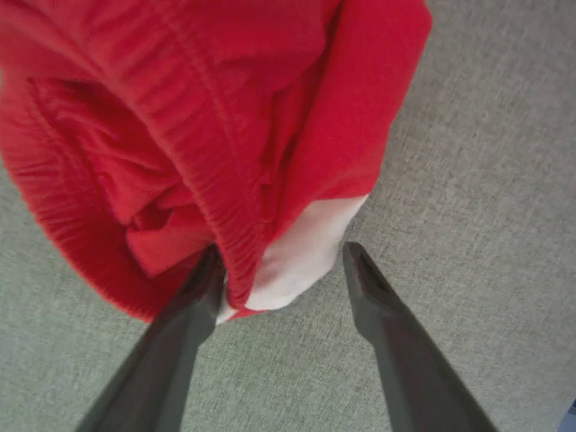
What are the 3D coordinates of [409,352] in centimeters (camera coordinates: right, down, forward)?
(2.5, 2.9, 6.1)

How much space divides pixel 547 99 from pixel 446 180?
5.0cm

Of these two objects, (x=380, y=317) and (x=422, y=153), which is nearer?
(x=380, y=317)

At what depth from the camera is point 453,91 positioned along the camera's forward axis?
10.3cm

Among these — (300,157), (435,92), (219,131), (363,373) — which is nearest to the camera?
(219,131)

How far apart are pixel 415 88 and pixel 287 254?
7.5 cm

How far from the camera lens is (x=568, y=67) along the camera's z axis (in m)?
0.10

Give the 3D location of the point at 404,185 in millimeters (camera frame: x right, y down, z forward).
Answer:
(44, -11, 109)

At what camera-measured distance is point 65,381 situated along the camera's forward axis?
0.13m

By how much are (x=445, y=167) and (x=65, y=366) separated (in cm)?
17.7

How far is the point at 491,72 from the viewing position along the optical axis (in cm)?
10.2

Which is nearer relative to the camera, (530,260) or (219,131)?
(219,131)

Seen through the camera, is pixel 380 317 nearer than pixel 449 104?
Yes

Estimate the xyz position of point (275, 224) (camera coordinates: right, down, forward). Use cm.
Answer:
(-0.4, 0.2, 8.9)

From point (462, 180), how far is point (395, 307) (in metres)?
0.07

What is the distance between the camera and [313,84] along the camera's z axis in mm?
81

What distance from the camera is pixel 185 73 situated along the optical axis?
0.05 meters

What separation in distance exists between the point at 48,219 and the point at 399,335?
9.6cm

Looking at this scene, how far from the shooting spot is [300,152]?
0.268 feet

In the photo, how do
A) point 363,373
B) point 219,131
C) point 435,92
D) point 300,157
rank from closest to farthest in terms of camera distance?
point 219,131 < point 300,157 < point 435,92 < point 363,373

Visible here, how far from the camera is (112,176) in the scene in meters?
0.08

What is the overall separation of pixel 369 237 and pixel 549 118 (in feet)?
0.27

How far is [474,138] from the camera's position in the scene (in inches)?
4.19
